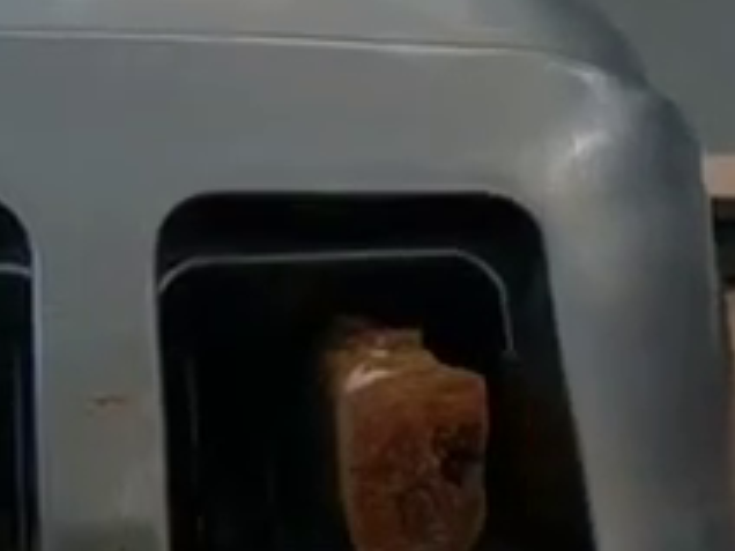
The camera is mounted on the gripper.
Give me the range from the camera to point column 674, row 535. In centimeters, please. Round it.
10 cm

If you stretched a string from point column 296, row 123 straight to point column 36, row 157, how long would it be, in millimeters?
23 mm

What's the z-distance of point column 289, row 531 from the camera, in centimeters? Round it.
10 cm

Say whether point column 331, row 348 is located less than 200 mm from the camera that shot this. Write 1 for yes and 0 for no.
1

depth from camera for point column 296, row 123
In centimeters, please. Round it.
10 cm

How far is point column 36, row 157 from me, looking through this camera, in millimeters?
93 mm

